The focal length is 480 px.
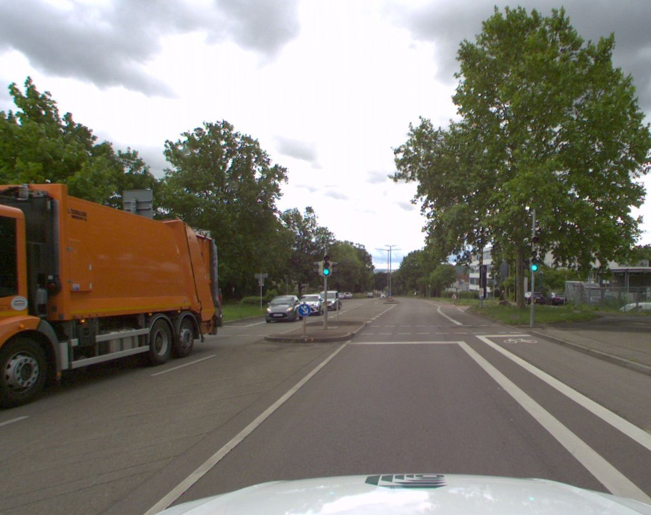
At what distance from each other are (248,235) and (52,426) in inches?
1506

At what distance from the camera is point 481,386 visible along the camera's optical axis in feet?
24.1

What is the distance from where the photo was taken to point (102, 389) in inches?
331

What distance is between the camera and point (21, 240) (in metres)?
7.79

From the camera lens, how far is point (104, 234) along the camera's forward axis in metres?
9.73

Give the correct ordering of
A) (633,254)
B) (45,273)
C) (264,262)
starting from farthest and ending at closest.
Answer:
(264,262)
(633,254)
(45,273)

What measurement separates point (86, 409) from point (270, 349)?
6.86 metres

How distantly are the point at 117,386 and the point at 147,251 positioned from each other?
3.37 metres

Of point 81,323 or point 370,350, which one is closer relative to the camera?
point 81,323

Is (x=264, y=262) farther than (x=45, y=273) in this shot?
Yes

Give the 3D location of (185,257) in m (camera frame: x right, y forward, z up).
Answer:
(-3.38, 12.84, -0.02)

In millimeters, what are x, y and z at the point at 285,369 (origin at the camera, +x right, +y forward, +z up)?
(-748, 9951, -2259)

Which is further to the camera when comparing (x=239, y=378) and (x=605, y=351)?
(x=605, y=351)

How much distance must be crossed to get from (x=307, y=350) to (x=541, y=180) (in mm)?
13174

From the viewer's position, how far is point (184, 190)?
131ft

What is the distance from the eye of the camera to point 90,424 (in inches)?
242

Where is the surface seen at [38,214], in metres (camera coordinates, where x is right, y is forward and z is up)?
(-4.39, 8.42, 0.62)

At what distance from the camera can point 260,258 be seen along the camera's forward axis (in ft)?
140

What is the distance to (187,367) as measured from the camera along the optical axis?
1082 centimetres

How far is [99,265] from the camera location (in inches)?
373

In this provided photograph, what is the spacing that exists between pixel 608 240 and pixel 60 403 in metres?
24.6

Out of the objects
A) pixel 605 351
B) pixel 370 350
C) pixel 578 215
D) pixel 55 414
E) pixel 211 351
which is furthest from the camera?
pixel 578 215

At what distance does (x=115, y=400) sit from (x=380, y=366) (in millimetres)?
4706
